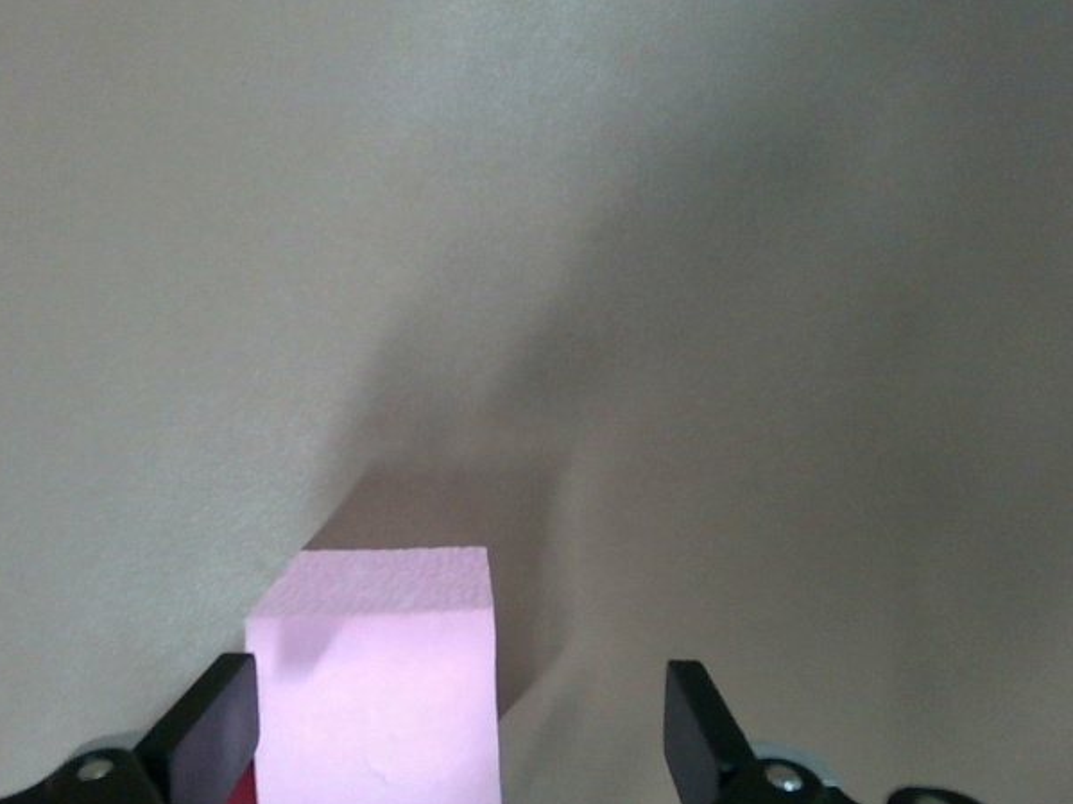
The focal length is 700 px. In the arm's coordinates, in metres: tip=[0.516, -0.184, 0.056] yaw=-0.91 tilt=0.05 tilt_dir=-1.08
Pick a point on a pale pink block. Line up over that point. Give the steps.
Pale pink block: at (369, 641)
Where the gripper would land: (462, 685)
Gap right in the image: about -0.022 m
Gap up in the image: about 0.012 m
Image right, in the arm's axes = (cos(yaw), sin(yaw)) = (cos(-0.91), sin(-0.91)) = (0.614, -0.790)
Image up, in the arm's axes = (-sin(yaw), cos(yaw)) = (0.790, 0.614)
Move = gap right * image right + gap up * image up = -0.022 * (0.614, -0.790) + 0.012 * (0.790, 0.614) = (-0.004, 0.025) m
Target = tip + move = (0.516, -0.184) + (-0.004, 0.025) = (0.512, -0.159) m
Length of the move = sqrt((-0.004)^2 + 0.025^2) = 0.025 m
Lined up already (within 0.02 m)? 0.025 >= 0.02, so no
